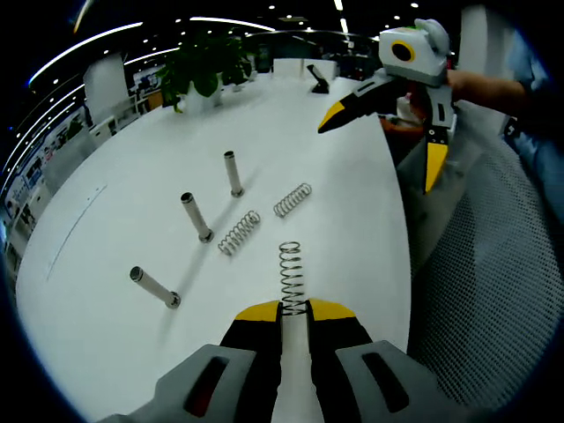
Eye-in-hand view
distance camera to pixel 340,98 (cm): 61.8
depth reading for the pins near 196,218 (cm): 16.2
pixel 177,115 farther than pixel 361,154 by (cm): 24.8
true distance the pins near 196,218 to pixel 283,138 (cm): 24.7
